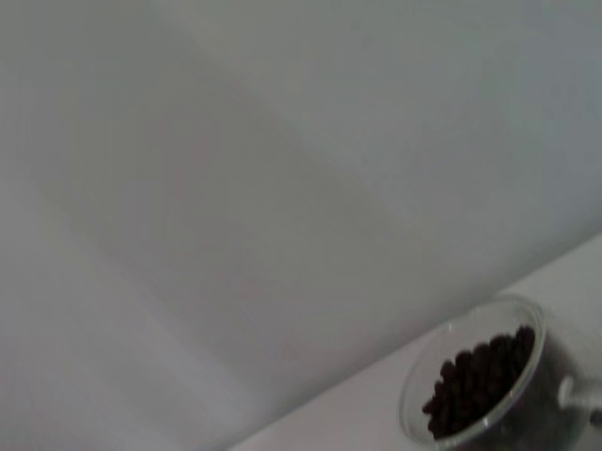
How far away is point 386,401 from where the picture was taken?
0.491 metres

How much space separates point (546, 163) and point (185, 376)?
1.335 ft

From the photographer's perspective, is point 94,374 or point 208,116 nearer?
point 208,116

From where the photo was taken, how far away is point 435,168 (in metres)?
0.443

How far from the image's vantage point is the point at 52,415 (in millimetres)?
640

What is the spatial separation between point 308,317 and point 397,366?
0.308ft

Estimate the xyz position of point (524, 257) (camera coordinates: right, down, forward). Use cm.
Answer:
(18.1, 2.6, 47.8)

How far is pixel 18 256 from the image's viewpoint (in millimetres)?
521

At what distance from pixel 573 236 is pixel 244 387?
354mm

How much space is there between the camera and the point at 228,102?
0.431 meters

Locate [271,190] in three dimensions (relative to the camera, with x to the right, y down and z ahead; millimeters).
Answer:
(-30, -30, 470)

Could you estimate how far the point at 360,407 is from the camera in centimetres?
51.7

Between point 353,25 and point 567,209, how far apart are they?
22.1 cm

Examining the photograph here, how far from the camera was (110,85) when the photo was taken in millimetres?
428

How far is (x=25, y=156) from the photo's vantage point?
1.539 feet

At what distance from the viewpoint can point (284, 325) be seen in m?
0.552

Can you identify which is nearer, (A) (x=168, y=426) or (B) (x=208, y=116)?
(B) (x=208, y=116)

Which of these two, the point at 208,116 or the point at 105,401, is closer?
the point at 208,116

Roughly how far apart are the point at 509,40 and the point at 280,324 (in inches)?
12.59

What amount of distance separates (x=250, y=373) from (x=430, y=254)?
0.234 metres

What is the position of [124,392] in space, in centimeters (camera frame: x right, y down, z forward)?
(-19.7, 17.9, 62.0)
